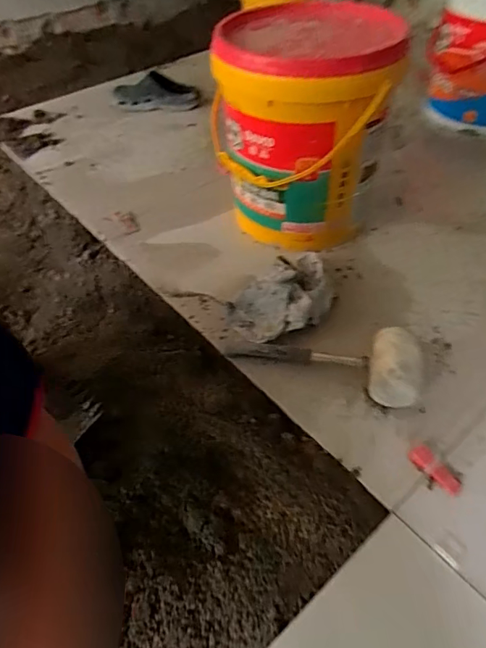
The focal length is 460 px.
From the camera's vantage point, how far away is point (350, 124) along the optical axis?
691mm

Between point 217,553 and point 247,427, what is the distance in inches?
6.23

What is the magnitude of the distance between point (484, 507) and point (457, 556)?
7.1 cm

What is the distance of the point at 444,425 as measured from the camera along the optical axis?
2.024ft

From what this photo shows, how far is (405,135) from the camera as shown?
3.799 feet

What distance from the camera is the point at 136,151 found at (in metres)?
1.146

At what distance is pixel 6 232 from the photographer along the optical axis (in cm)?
109.9

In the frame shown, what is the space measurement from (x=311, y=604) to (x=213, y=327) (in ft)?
1.409

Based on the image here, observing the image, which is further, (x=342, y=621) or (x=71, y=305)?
(x=71, y=305)

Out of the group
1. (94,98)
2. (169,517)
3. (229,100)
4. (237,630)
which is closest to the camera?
(237,630)

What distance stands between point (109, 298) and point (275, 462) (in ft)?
1.554

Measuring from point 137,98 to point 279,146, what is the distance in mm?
713

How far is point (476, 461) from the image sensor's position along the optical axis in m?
0.578

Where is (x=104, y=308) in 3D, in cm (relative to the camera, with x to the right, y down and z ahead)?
(-26.9, -3.1, 89.0)

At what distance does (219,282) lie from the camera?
815mm

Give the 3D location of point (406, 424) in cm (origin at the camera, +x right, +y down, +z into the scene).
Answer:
(22.4, 13.7, 62.4)

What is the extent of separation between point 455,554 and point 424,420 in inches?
6.61

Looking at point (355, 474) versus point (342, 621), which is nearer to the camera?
point (342, 621)

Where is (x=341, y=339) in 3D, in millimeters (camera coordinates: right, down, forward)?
(154, 24, 713)

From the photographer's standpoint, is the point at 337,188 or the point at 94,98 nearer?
the point at 337,188

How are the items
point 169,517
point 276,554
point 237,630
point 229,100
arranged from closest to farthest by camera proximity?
point 237,630 < point 276,554 < point 169,517 < point 229,100

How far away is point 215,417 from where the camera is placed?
635mm

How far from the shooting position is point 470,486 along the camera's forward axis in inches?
22.22
